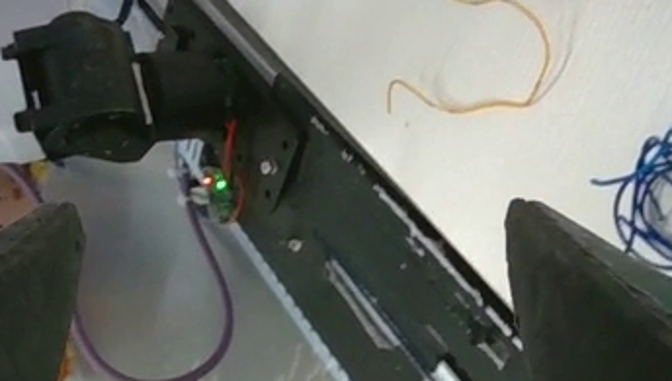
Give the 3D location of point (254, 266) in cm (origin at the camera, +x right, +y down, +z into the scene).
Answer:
(-5.8, 5.2, 59.6)

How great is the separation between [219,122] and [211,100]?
0.70 inches

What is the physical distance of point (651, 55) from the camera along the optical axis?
0.343m

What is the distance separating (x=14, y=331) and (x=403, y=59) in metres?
0.367

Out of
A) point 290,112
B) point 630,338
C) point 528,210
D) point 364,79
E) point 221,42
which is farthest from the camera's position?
point 221,42

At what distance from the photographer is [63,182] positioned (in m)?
0.897

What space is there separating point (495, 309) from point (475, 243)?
0.034 m

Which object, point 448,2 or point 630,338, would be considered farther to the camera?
point 448,2

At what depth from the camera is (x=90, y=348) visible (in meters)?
0.864

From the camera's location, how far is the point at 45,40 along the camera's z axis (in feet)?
1.647

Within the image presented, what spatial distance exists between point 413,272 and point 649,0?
196 mm

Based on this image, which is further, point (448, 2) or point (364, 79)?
point (364, 79)

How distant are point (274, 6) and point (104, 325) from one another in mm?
425

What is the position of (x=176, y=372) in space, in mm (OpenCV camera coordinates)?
(-134, 151, 716)

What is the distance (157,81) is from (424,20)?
195 millimetres

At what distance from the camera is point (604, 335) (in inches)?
4.07

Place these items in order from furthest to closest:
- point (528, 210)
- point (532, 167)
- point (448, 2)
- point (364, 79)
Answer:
point (364, 79) > point (448, 2) > point (532, 167) > point (528, 210)

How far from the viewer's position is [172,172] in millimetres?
683

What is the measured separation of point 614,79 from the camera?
0.358 m

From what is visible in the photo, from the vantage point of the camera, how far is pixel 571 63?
37.4cm

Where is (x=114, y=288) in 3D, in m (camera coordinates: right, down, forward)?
(-0.213, 0.092, 0.809)

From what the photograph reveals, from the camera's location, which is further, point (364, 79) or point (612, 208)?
point (364, 79)

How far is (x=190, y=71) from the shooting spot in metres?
0.560
